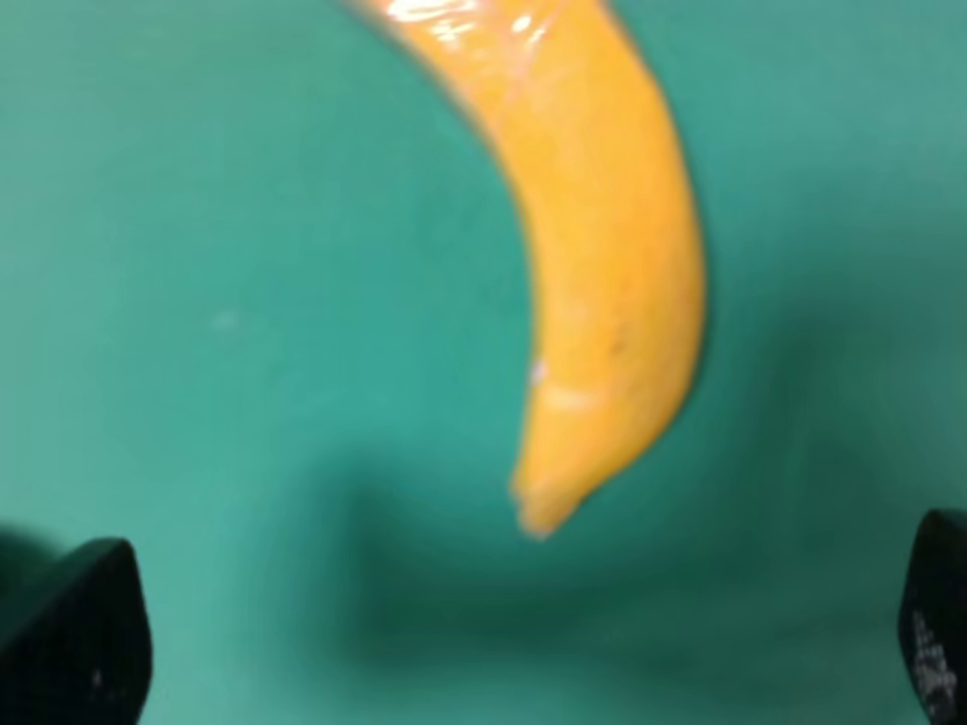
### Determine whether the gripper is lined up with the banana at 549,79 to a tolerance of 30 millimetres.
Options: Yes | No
No

